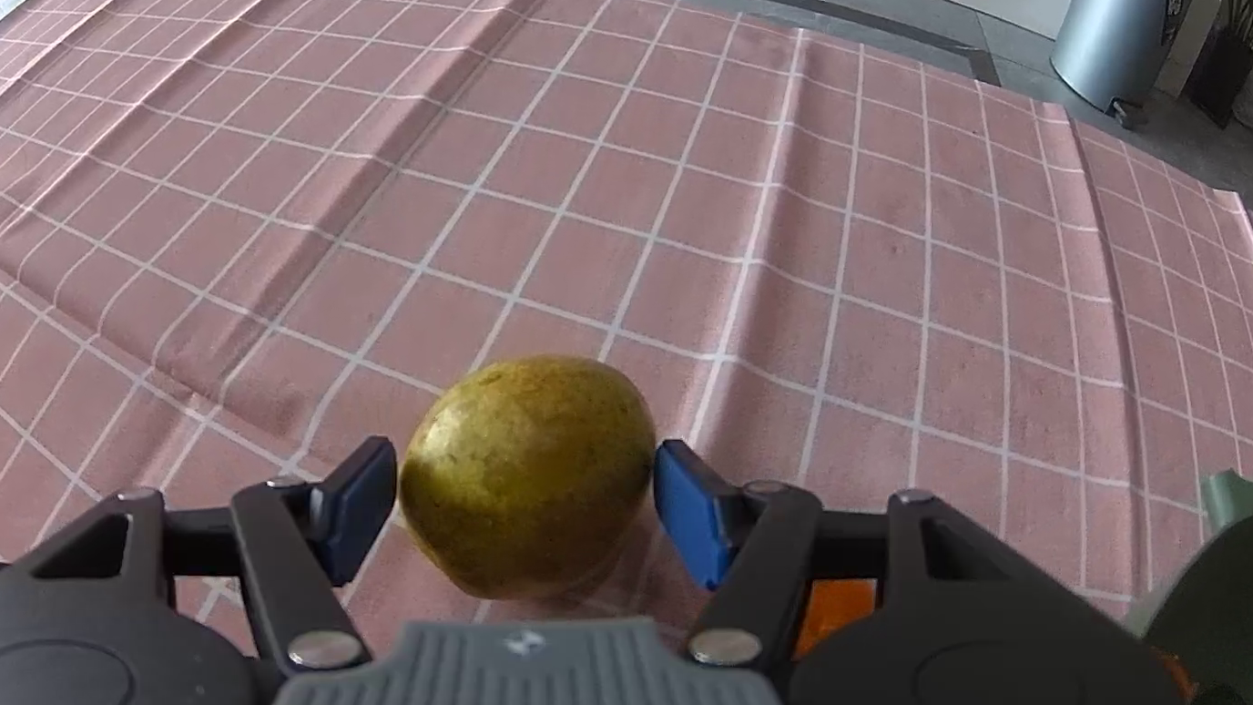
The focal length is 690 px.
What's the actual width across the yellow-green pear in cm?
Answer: 5.4 centimeters
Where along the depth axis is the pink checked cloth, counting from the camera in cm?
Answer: 28.8 centimeters
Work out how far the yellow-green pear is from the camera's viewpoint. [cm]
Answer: 14.4 centimeters
